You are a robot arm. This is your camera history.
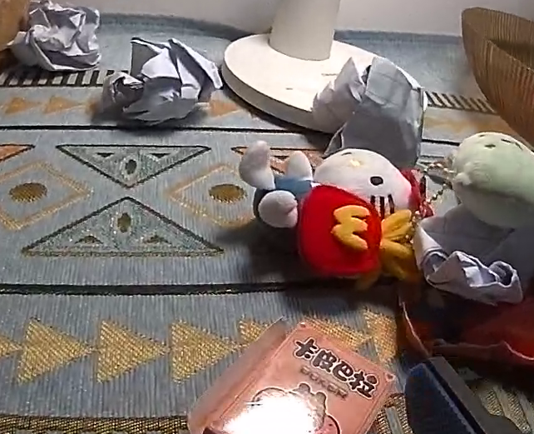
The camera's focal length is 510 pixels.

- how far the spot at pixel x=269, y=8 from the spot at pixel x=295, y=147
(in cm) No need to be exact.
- About 19 centimeters
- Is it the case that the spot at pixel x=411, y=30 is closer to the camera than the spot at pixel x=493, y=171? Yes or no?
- No
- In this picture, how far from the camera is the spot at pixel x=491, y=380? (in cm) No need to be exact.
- About 19 centimeters
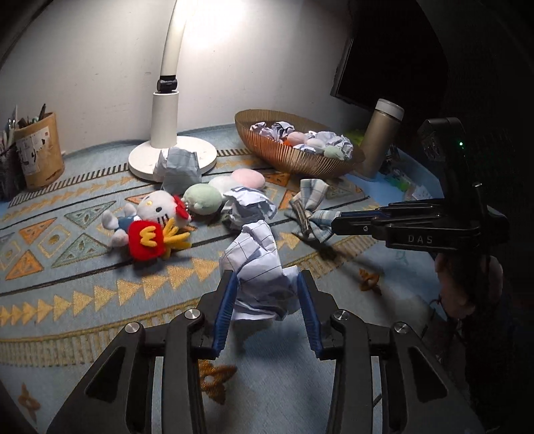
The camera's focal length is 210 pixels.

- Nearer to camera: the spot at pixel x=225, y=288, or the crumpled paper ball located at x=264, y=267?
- The spot at pixel x=225, y=288
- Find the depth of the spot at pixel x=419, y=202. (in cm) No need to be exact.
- About 19 centimeters
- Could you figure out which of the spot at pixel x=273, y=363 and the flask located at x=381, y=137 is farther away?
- The flask located at x=381, y=137
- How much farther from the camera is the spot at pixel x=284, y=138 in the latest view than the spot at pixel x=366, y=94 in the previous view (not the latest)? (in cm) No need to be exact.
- 12 centimeters
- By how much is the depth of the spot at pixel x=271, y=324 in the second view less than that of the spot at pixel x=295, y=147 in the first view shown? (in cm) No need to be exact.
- 15 centimeters
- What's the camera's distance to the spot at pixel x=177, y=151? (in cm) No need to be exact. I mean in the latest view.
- About 23 centimeters
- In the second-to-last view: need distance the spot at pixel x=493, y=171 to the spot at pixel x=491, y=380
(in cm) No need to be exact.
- About 9 centimeters
